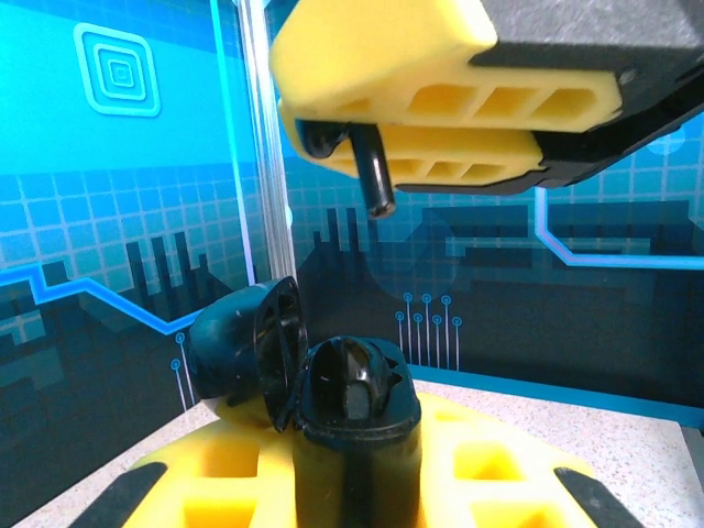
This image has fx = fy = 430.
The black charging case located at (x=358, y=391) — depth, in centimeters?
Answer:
6.4cm
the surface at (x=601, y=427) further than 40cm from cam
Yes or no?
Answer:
yes
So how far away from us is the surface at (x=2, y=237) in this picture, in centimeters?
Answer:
48.7cm
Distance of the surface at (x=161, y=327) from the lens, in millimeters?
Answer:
672mm
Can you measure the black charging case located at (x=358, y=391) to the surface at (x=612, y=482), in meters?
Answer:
0.559m
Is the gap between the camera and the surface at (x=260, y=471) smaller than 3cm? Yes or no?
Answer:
no
